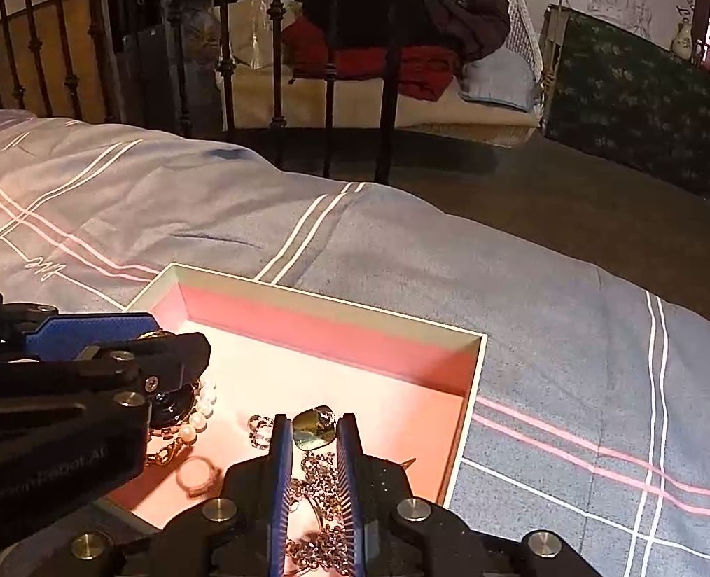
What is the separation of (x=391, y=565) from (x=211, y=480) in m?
0.166

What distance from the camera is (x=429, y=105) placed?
1.238 meters

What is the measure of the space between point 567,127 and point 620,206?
1.929 feet

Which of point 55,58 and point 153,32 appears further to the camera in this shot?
point 153,32

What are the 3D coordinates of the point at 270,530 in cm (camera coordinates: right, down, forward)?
(-1.5, 4.6, 7.1)

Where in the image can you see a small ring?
(197, 475)

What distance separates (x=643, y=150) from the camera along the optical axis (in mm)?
1906

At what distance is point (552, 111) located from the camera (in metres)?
1.952

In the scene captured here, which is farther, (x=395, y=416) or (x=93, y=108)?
(x=93, y=108)

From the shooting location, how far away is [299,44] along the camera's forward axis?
1.256m

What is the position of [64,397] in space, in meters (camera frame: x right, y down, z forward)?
(-0.058, 0.021, 0.070)

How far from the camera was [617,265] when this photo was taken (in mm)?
1307

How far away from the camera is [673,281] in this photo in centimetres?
128.3

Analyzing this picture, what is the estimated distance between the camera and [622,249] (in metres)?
1.383

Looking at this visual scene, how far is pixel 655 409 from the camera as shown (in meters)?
0.244

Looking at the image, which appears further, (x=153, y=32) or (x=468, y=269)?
(x=153, y=32)

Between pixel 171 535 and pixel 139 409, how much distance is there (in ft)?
0.094

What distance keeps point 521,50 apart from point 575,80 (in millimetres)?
689

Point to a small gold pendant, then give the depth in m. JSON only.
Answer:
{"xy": [314, 428], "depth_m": 0.125}
